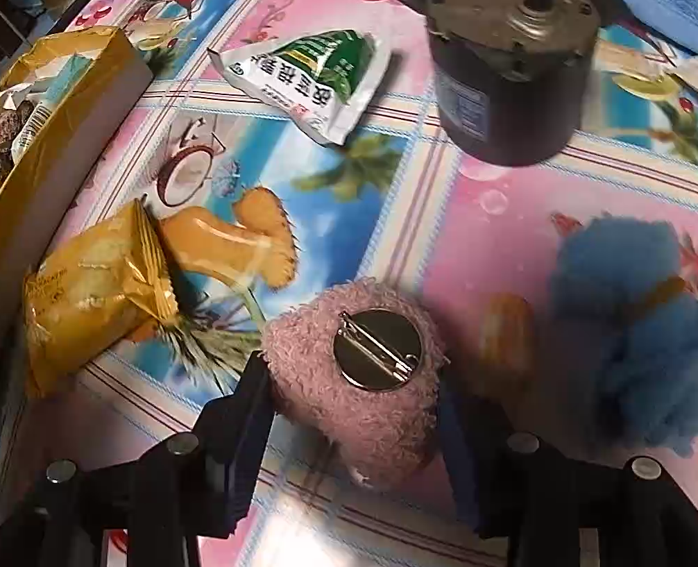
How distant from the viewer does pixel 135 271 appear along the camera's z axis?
0.148 m

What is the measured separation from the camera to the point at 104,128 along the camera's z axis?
20.3 centimetres

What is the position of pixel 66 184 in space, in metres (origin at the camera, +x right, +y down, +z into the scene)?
(-0.154, -0.051, 0.192)

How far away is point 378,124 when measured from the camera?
6.58 inches

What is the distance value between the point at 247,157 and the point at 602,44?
17.9 cm

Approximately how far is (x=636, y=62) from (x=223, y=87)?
0.688 ft

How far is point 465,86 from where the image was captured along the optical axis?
0.118 metres

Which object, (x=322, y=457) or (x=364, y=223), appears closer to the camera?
(x=322, y=457)

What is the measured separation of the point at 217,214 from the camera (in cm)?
17.1

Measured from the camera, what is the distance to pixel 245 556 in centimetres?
12.1

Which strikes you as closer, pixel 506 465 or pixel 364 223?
pixel 506 465

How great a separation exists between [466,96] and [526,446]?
4.03 inches

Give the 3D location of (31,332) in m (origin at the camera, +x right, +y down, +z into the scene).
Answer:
(-0.130, 0.023, 0.140)

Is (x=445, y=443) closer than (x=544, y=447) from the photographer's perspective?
No

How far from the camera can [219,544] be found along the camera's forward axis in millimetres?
124

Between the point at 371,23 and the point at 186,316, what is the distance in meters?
0.168

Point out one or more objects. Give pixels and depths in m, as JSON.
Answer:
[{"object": "table", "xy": [495, 225], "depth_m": 0.141}, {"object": "metal pin-back disc", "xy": [359, 379], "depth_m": 0.107}]

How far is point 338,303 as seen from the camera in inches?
4.67
